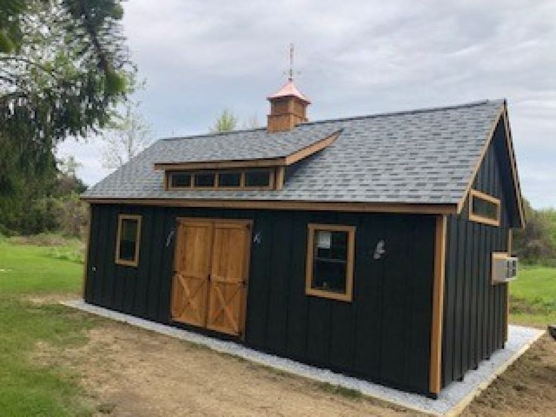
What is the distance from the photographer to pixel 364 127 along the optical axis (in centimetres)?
1098

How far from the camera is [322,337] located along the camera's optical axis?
841 cm

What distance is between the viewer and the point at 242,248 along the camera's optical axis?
9727 millimetres

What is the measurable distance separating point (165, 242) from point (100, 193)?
311cm

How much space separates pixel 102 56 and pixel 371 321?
263 inches

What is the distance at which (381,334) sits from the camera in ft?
25.5

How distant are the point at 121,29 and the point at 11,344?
7.97m

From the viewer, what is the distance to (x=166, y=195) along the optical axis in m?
11.2

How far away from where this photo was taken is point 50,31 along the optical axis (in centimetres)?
234

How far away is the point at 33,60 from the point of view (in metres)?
3.26

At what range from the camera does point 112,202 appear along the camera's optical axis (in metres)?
12.4

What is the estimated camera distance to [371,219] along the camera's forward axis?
8055 millimetres

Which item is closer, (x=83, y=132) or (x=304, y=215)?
(x=83, y=132)

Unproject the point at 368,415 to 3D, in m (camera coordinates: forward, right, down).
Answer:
(6.36, 1.20, 2.76)

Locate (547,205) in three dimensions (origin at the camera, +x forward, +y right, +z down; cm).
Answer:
(4294, 2419, -24)

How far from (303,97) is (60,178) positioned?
10.7 metres

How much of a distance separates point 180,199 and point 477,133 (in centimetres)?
620

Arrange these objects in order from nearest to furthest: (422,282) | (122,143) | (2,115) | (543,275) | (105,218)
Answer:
(2,115) → (422,282) → (105,218) → (543,275) → (122,143)

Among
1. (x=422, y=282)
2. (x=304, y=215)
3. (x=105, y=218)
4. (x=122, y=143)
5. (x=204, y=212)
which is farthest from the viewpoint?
(x=122, y=143)

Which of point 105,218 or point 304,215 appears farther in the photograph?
point 105,218

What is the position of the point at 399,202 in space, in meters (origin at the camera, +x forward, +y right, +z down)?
(7.48, 1.90, -0.09)

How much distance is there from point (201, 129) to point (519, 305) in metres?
29.2

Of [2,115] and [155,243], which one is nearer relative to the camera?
[2,115]
